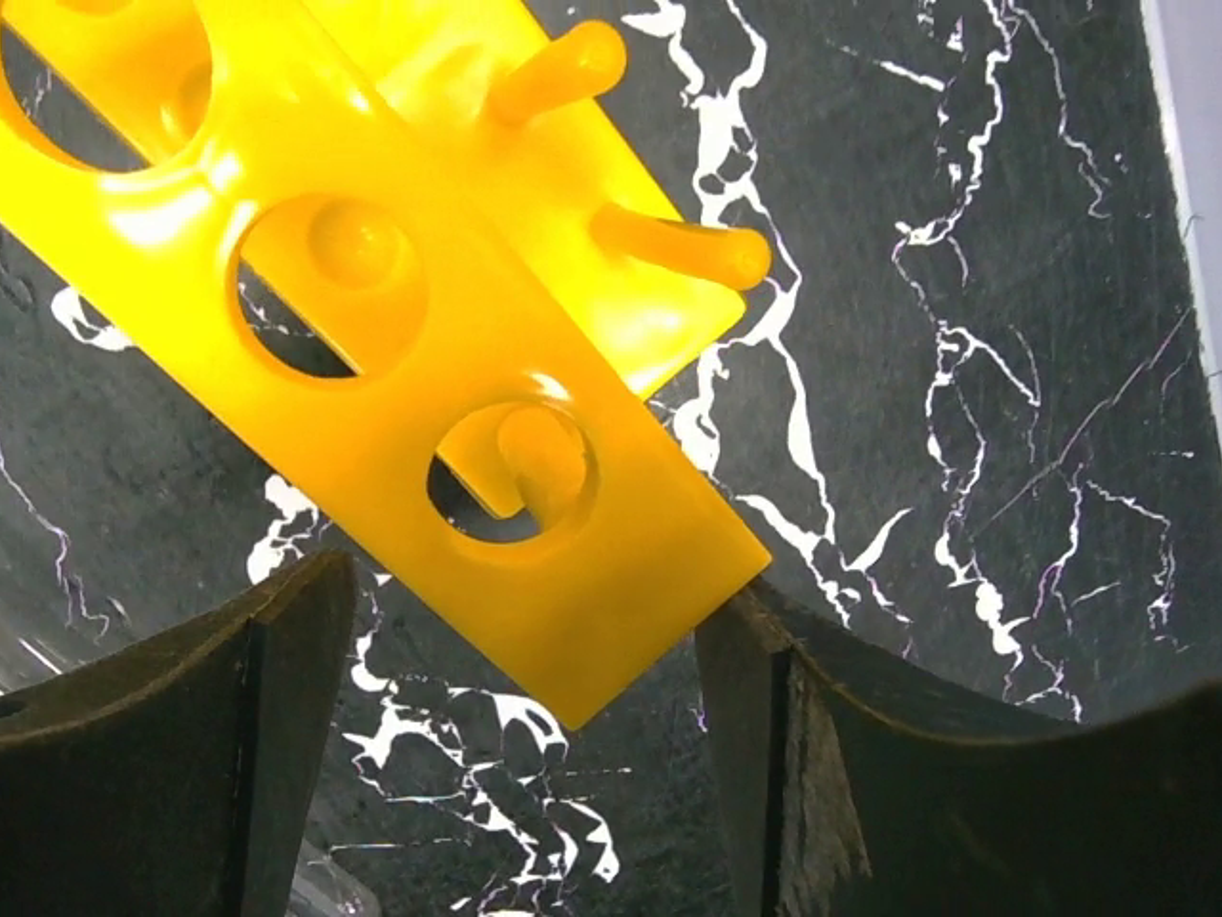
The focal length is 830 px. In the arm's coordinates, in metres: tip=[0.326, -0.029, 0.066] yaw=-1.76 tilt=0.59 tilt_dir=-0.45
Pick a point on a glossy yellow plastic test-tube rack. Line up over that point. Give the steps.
Glossy yellow plastic test-tube rack: at (573, 602)
Spot straight below the gripper: (517, 564)
Gap right in the image ≈ 0.003 m
Gap up in the image ≈ 0.011 m, ignoring height (the point only appears below the landing spot because of the viewpoint)
Image right, in the arm's axes = (cos(yaw), sin(yaw)) = (cos(-1.76), sin(-1.76)) = (-0.188, -0.982)
Image up, in the arm's axes = (-sin(yaw), cos(yaw)) = (0.982, -0.188)
Move = gap right × image right + gap up × image up = 0.003 × (-0.188, -0.982) + 0.011 × (0.982, -0.188) = (0.010, -0.005) m
Target = tip + move = (0.326, -0.029) + (0.010, -0.005) = (0.336, -0.034) m
Distance to move = √(0.010² + (-0.005)²) = 0.011 m
Lined up before the move (within 0.02 m)? 0.011 < 0.02, so yes
